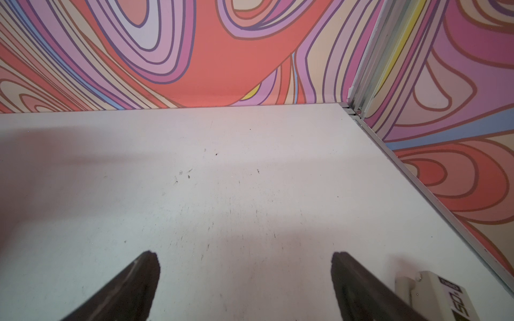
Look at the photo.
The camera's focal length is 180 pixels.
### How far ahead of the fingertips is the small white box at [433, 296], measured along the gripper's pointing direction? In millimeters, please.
12 mm

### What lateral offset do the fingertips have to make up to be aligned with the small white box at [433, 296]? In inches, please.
right by 5.1 in

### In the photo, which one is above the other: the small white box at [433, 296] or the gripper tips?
the gripper tips

